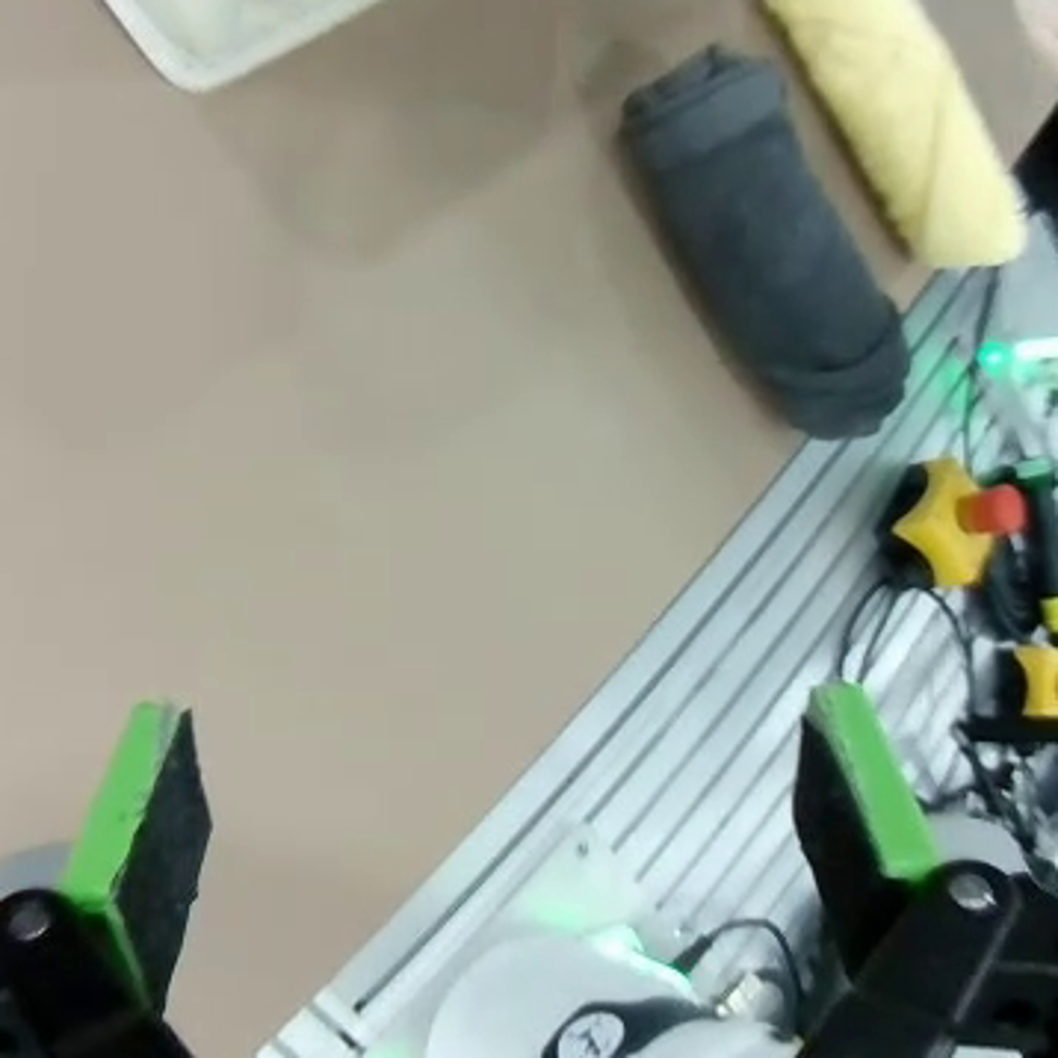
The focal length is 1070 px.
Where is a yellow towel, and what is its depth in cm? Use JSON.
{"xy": [870, 45], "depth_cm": 57.3}
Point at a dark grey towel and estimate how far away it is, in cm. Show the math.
Position in the image: (775, 267)
Endpoints: (697, 285), (838, 217)
Apparent size = √((838 - 697)² + (285 - 217)²) = 157 px
True size ≈ 7.8 cm
Distance = focal length × true size / apparent size = 1070 × 7.8 / 157 = 53.2 cm
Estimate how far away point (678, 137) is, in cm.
48.4
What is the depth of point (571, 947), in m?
0.574
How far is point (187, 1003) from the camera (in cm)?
35.9
